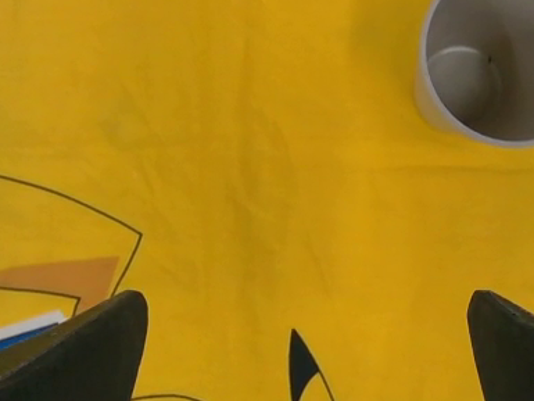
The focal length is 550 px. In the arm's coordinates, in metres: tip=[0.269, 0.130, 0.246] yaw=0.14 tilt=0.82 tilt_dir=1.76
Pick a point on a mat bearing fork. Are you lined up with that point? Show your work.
Mat bearing fork: pixel (7, 228)
Where the gripper would land if lowered vertically: (326, 237)
Gap right in the image ≈ -0.231 m
Gap up in the image ≈ 0.004 m
Image right, in the arm's axes = (cos(yaw), sin(yaw)) = (cos(0.14), sin(0.14)) = (0.990, 0.140)
Image up, in the arm's axes = (-sin(yaw), cos(yaw)) = (-0.140, 0.990)
Move = gap right × image right + gap up × image up = -0.231 × (0.990, 0.140) + 0.004 × (-0.140, 0.990) = (-0.229, -0.028) m
Target = tip + move = (0.269, 0.130) + (-0.229, -0.028) = (0.040, 0.102) m
Distance to move = √((-0.229)² + (-0.028)²) = 0.231 m
Lined up (within 0.02 m)? 0.231 ≥ 0.02, so no
